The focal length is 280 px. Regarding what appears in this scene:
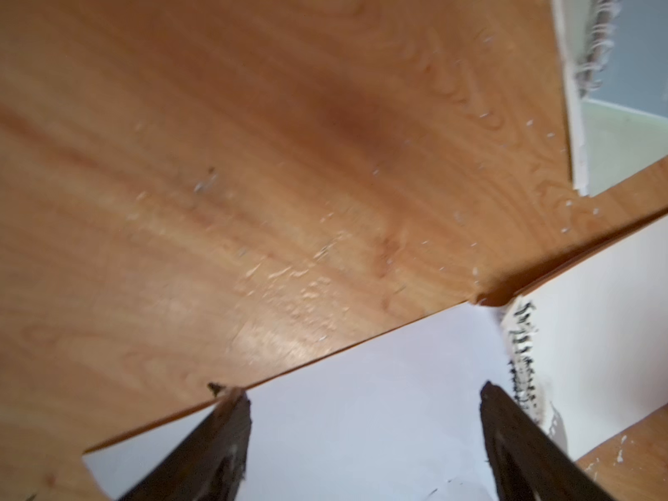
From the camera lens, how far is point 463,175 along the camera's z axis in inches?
6.54

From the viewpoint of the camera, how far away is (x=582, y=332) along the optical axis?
0.710 feet

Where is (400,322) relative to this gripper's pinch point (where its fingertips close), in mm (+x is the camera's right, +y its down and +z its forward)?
(37, -4, 88)

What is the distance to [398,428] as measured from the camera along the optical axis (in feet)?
0.675

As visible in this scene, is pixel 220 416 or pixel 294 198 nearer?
pixel 220 416

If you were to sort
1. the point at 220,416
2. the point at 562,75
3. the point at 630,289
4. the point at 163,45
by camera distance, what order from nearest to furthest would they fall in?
the point at 220,416
the point at 163,45
the point at 562,75
the point at 630,289

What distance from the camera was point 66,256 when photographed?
0.144m

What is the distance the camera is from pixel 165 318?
0.159 metres

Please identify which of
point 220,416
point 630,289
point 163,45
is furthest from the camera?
point 630,289

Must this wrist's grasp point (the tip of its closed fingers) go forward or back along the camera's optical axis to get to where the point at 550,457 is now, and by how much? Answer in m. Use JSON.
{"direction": "back", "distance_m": 0.033}

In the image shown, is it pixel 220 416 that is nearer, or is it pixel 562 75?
pixel 220 416

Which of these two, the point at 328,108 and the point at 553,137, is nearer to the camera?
the point at 328,108

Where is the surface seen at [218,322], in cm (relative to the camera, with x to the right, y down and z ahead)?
(-6.4, 3.8, 16.4)

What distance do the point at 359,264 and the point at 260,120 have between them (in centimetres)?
9.1

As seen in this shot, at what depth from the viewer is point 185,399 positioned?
0.172 metres

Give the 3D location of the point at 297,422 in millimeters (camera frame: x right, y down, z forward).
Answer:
(-23, 105, 189)

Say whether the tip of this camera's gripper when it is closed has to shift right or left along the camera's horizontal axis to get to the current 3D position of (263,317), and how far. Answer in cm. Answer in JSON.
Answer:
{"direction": "left", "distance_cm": 4.8}

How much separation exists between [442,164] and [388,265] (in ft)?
0.215

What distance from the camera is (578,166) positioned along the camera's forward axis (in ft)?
0.574

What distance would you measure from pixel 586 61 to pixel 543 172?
2.57 inches

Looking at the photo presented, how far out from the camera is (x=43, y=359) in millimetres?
154

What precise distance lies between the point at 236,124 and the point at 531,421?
0.158m

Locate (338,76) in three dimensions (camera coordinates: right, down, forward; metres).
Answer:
(0.003, -0.084, 0.142)

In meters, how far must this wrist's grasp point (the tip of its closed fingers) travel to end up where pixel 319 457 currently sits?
0.136

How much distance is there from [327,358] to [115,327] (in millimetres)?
115

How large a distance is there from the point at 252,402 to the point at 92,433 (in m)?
0.084

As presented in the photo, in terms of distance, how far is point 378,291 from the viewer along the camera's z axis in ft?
0.578
